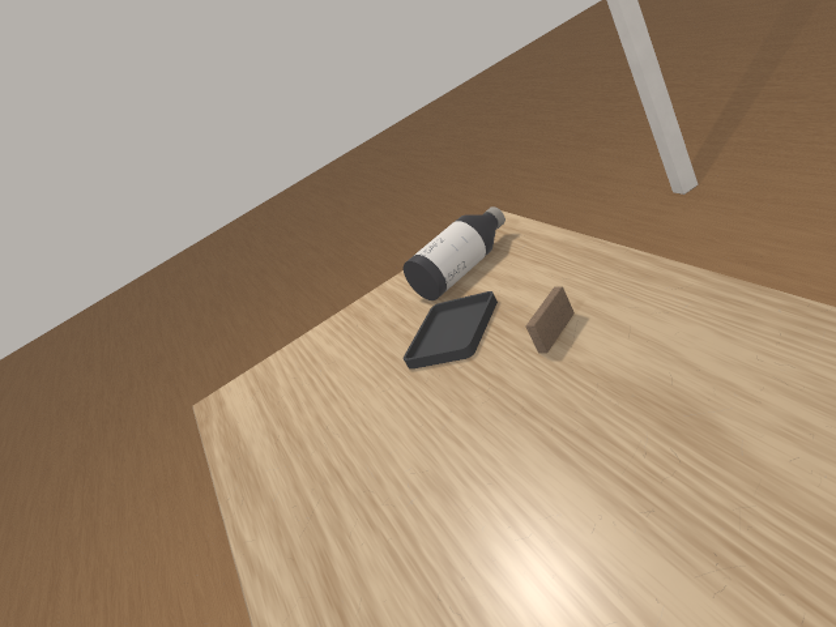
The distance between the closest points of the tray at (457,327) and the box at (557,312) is 0.087 m.
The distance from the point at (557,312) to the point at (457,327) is 0.152 m.
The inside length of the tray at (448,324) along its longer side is 0.112 m.
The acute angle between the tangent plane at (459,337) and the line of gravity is 89°.
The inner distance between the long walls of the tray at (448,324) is 0.083 m.
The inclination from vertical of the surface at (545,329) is 0°.
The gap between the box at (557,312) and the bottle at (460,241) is 0.206 m.
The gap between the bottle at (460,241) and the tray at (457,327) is 0.025 m.
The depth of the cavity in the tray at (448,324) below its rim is 0.010 m.
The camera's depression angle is 24°.
